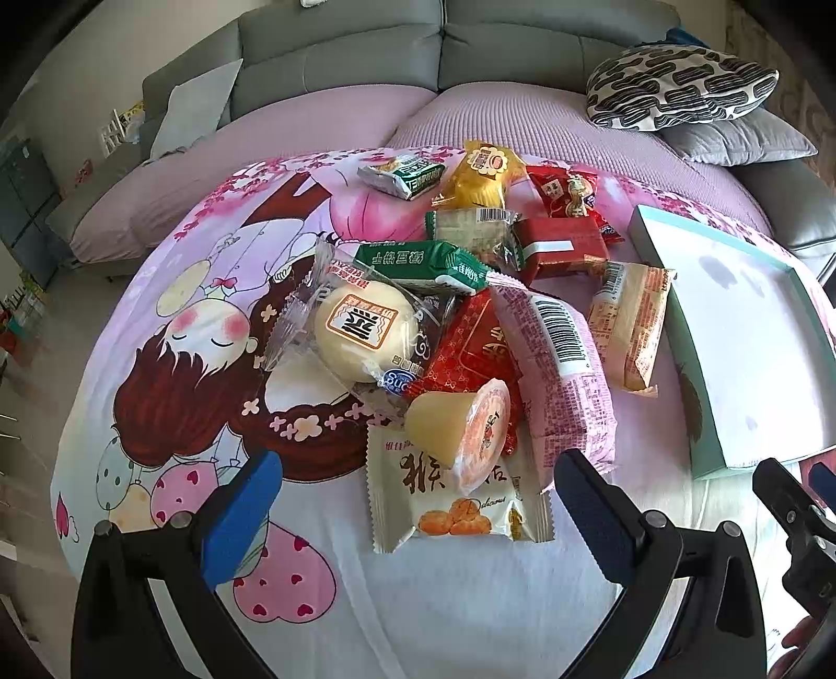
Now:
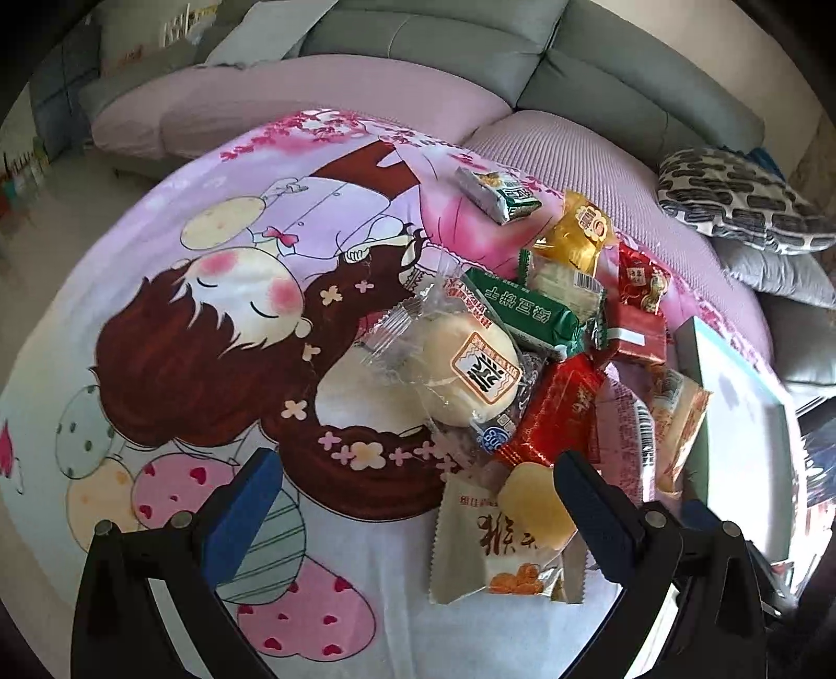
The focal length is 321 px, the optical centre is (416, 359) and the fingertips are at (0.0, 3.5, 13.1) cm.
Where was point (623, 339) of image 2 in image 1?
[543, 251]
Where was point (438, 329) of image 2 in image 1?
[319, 303]
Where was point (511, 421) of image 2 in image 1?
[409, 360]
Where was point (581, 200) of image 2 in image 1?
[475, 145]
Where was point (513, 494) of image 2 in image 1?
[414, 426]
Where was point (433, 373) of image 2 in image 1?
[317, 338]
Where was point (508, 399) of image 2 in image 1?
[399, 341]
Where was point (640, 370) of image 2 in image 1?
[586, 278]
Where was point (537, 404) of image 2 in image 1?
[446, 339]
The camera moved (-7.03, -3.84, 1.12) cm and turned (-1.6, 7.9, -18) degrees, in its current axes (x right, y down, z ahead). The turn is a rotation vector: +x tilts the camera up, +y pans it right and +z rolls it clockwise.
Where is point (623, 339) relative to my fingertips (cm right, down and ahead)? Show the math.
Same point in image 1: (543, 251)
Lens distortion: too large to triangulate
Depth by eye: about 19.4 cm
Right of the camera: about 14.7 cm
Down from the camera: about -1.4 cm
Offset = (right, down, depth) - fingertips = (14.7, -1.4, 19.4) - (0.0, 3.5, 13.1) = (14.7, -4.9, 6.3) cm
Between the fingers? no
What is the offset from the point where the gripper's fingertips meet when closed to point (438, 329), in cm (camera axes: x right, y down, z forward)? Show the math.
Same point in image 1: (319, 303)
Lens distortion: small
Without the rotation = (319, 303) rotated by (1.6, -7.9, 18) degrees = (294, 255)
Shift in x = 294 - 438 = -144 px
Pixels from centre = 294 - 416 = -122 px
Depth = (focal length * move right - pixels from centre * move ahead) / shift = (321 * (-7.03) - (-122) * 1.12) / (-144) = (-2256.63 - (-136.64)) / (-144) = -2119.99 / (-144) = 14.7 cm
Right of the camera = (x - centre x) * depth / focal length = (438 - 416) * 14.7 / 321 = 1.0 cm
Down from the camera = (y - centre y) * depth / focal length = (329 - 359) * 14.7 / 321 = -1.4 cm
Offset = (right, down, depth) - fingertips = (1.0, -1.4, 14.7) - (0.0, 3.5, 13.1) = (1.0, -4.9, 1.6) cm
Between the fingers? no
